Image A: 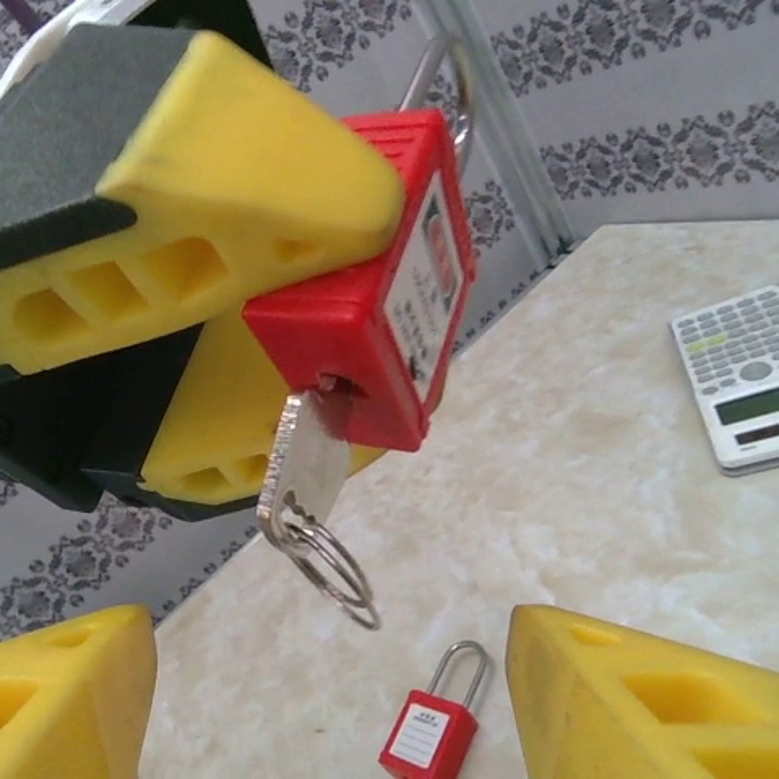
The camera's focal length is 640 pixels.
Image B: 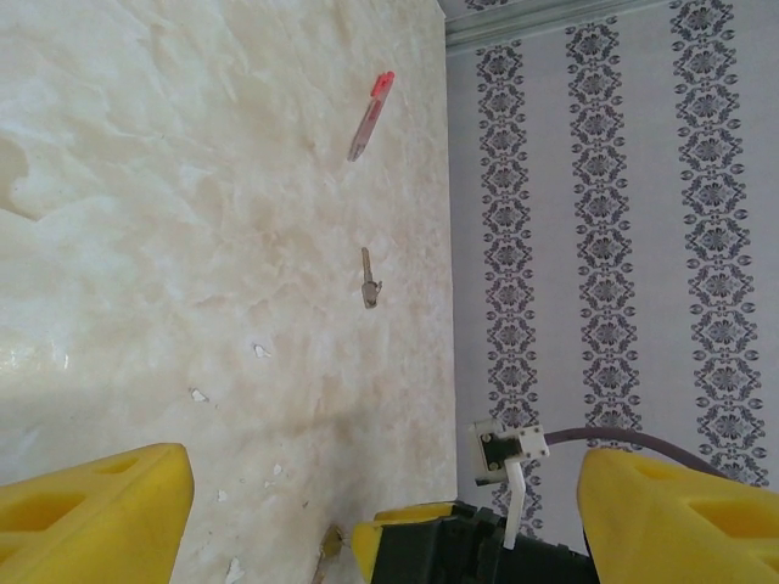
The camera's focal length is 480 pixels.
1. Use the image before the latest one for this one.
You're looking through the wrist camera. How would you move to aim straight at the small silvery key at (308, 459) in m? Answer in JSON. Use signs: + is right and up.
{"right_m": -0.003, "up_m": 0.022}
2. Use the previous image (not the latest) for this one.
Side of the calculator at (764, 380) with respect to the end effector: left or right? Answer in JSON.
{"value": "right"}
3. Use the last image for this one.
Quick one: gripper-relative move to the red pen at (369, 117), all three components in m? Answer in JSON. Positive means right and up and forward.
{"right_m": -0.015, "up_m": 0.028, "forward_m": 0.386}
